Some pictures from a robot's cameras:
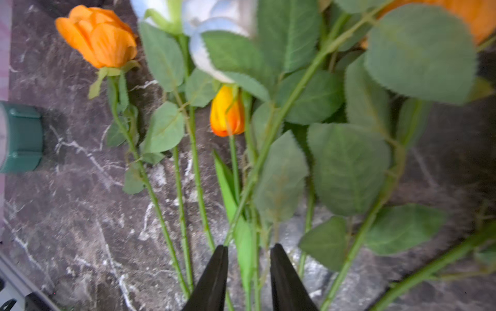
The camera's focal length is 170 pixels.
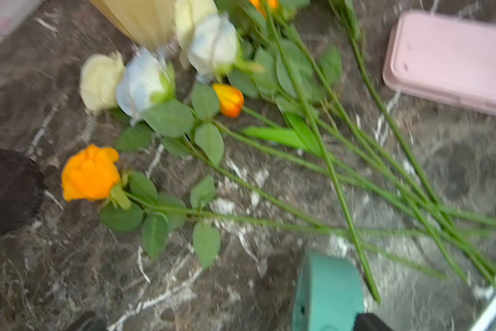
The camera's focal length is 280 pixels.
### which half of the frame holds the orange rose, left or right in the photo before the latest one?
left

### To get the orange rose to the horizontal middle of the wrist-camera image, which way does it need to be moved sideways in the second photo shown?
right

